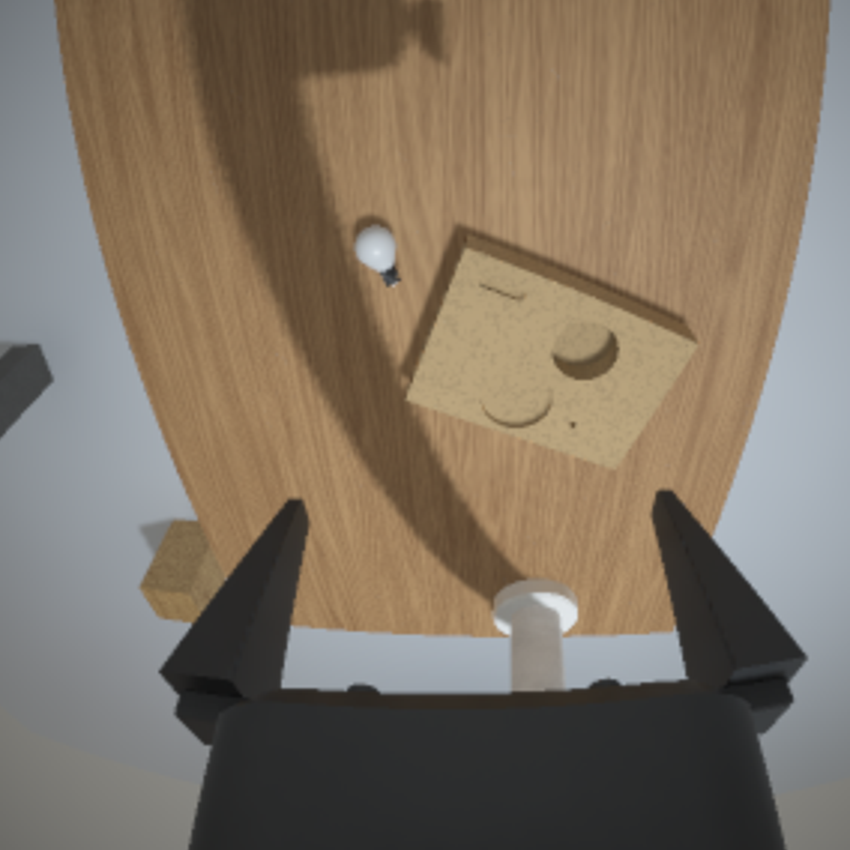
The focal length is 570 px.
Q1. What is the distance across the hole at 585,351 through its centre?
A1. 4.6 centimetres

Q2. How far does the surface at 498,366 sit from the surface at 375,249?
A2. 11.4 centimetres

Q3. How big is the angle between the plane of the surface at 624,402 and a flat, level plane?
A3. 0°

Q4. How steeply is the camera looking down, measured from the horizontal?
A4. 53°

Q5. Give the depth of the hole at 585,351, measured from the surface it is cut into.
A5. 1.9 centimetres

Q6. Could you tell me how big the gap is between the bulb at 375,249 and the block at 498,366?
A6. 3.0 centimetres

